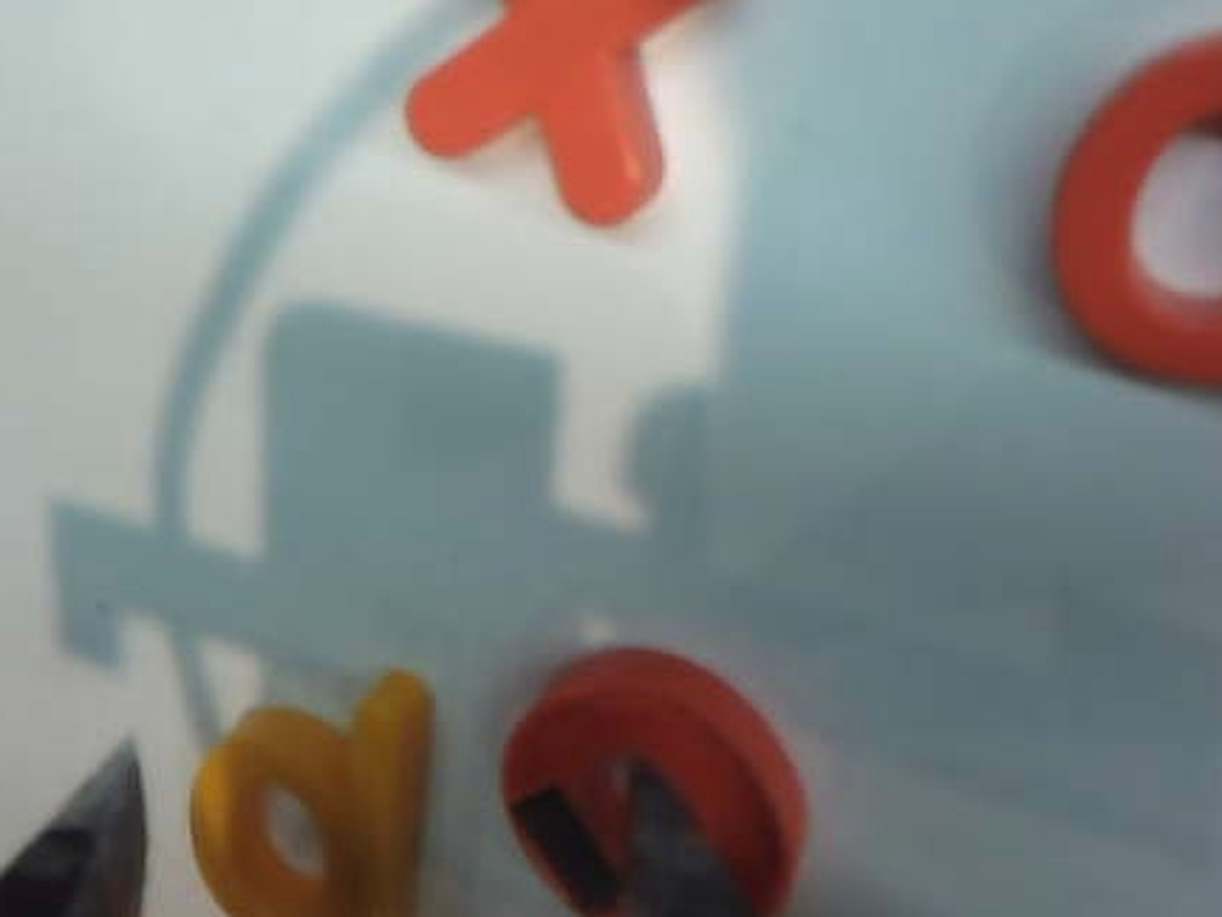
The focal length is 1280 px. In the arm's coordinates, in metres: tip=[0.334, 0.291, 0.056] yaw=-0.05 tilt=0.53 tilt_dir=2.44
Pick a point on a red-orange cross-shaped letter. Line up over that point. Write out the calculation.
Red-orange cross-shaped letter: at (572, 29)
Where the gripper would land: (497, 660)
Error right in the image ≈ 0.008 m
Error up in the image ≈ 0.055 m
Image right, in the arm's axes = (cos(yaw), sin(yaw)) = (cos(-0.05), sin(-0.05)) = (0.999, -0.050)
Image up, in the arm's axes = (-sin(yaw), cos(yaw)) = (0.050, 0.999)
Move = error right × image right + error up × image up = 0.008 × (0.999, -0.050) + 0.055 × (0.050, 0.999) = (0.011, 0.055) m
New position = tip + move = (0.334, 0.291) + (0.011, 0.055) = (0.345, 0.346) m
Length of the move = √(0.011² + 0.055²) = 0.056 m
Lined up before the move (within 0.02 m)? 0.056 ≥ 0.02, so no
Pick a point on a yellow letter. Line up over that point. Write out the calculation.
Yellow letter: at (318, 816)
Where the gripper would land: (497, 660)
Error right in the image ≈ -0.017 m
Error up in the image ≈ -0.019 m
Image right, in the arm's axes = (cos(yaw), sin(yaw)) = (cos(-0.05), sin(-0.05)) = (0.999, -0.050)
Image up, in the arm's axes = (-sin(yaw), cos(yaw)) = (0.050, 0.999)
Move = error right × image right + error up × image up = -0.017 × (0.999, -0.050) + (-0.019) × (0.050, 0.999) = (-0.018, -0.018) m
New position = tip + move = (0.334, 0.291) + (-0.018, -0.018) = (0.316, 0.273) m
Length of the move = √((-0.018)² + (-0.018)²) = 0.025 m
Lined up before the move (within 0.02 m)? 0.025 ≥ 0.02, so no
